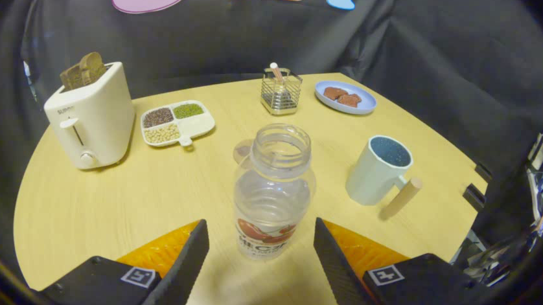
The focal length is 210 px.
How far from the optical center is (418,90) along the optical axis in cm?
85.7

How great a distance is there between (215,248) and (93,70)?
1.326 feet

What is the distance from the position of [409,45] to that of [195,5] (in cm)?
100.5

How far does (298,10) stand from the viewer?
631mm

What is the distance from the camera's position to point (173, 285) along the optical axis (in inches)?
2.77

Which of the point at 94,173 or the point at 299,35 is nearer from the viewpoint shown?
the point at 94,173

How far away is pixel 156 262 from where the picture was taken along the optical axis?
83mm

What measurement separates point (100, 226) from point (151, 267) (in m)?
0.251

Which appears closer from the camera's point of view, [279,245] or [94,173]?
[279,245]

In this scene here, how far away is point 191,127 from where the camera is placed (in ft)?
1.310

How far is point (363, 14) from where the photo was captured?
0.737m

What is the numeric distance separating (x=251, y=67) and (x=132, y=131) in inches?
20.44

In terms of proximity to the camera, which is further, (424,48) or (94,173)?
(424,48)

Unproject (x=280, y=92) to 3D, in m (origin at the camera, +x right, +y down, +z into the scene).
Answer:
(0.021, -0.151, 0.454)

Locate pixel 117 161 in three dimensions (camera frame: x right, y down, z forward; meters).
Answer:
(-0.285, 0.023, 0.320)

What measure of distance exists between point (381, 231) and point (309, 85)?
21.90 inches

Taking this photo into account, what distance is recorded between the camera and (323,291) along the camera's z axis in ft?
0.668

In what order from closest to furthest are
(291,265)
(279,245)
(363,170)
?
(279,245) < (291,265) < (363,170)

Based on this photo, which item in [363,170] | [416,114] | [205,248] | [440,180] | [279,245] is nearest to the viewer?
[205,248]

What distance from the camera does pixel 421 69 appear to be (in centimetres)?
79.1

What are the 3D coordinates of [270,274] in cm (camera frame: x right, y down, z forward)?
(0.0, 17.3, 22.2)

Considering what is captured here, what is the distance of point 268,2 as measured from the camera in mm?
565

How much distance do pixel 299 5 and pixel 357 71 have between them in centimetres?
49.0
